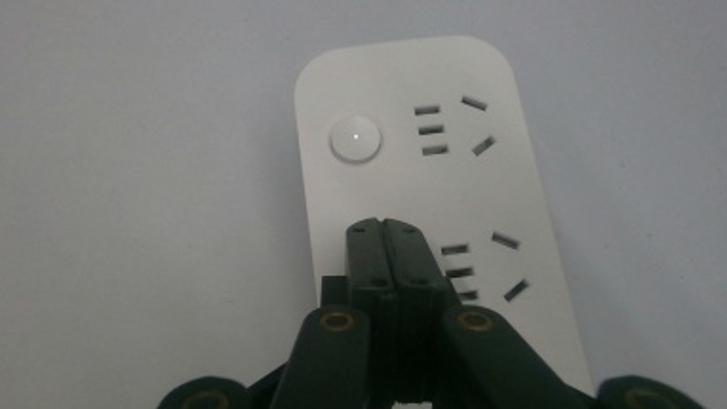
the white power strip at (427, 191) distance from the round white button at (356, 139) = 25 millimetres
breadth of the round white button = 15 millimetres
